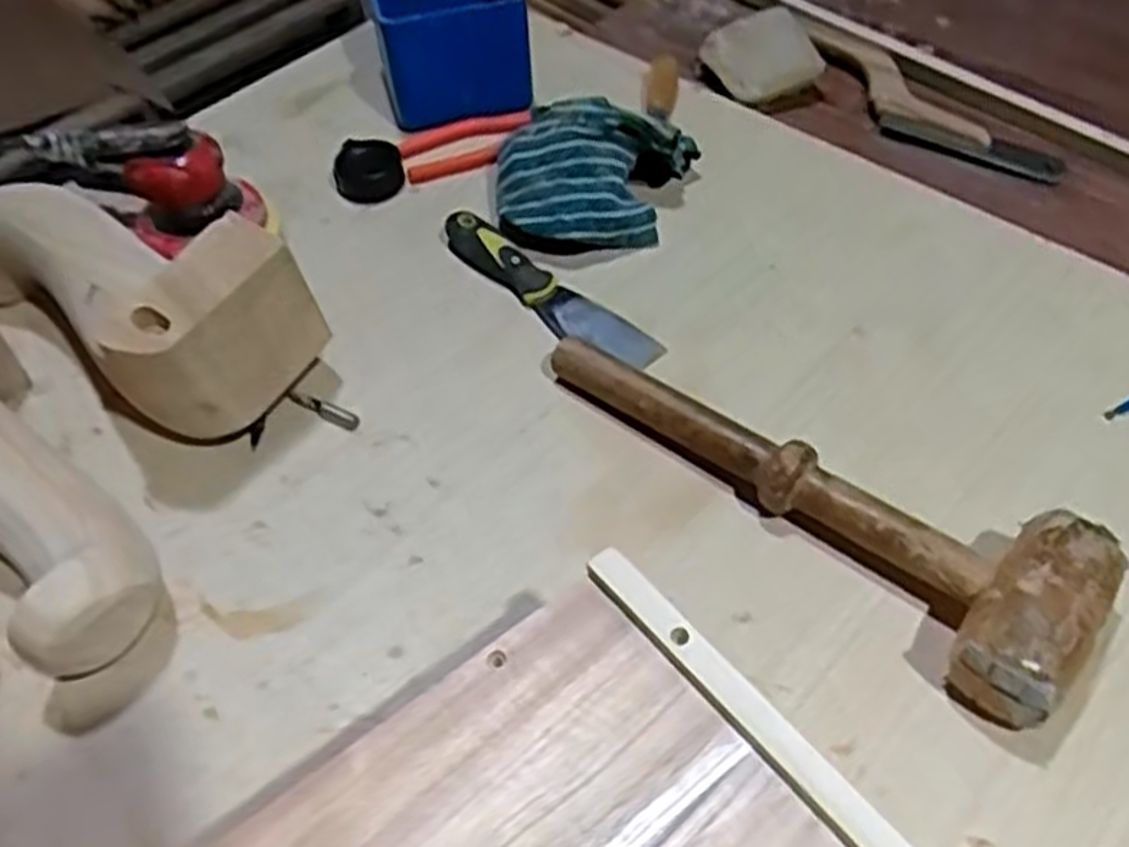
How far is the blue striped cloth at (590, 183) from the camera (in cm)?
76.8
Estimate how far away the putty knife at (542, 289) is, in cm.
72.0
